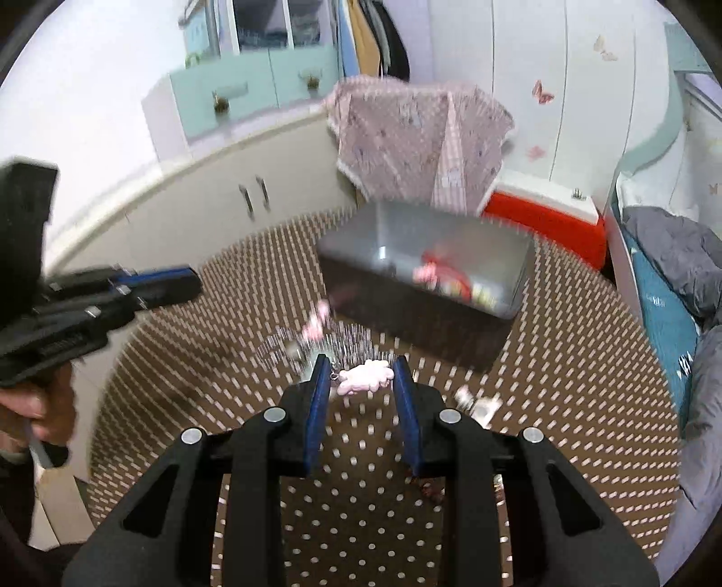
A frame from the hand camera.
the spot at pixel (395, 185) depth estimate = 1.003 m.
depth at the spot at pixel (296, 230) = 0.343 m.
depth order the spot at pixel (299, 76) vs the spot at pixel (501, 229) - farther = The spot at pixel (299, 76).
